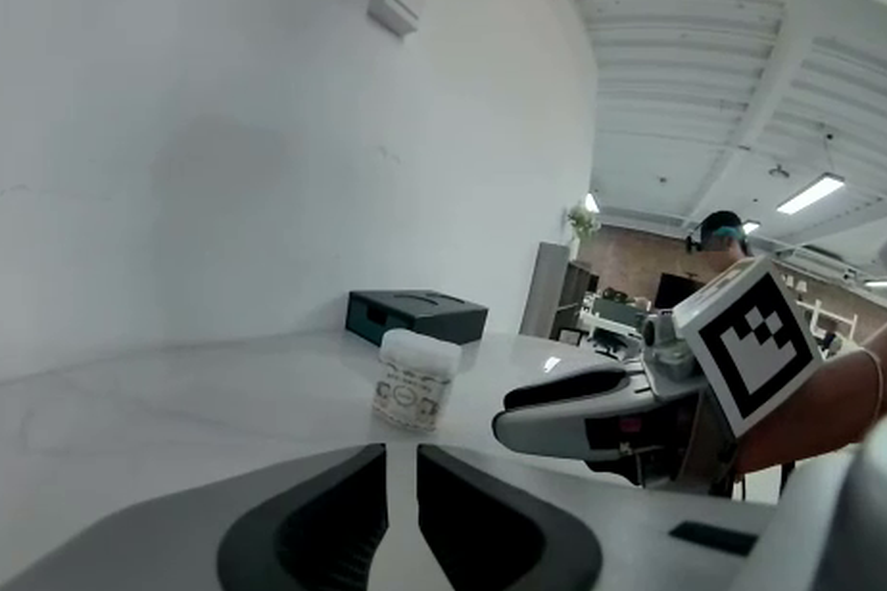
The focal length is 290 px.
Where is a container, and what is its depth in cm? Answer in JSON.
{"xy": [417, 377], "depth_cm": 24.4}
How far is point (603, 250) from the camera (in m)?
5.60
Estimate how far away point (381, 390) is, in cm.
25.7
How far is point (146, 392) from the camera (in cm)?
22.3
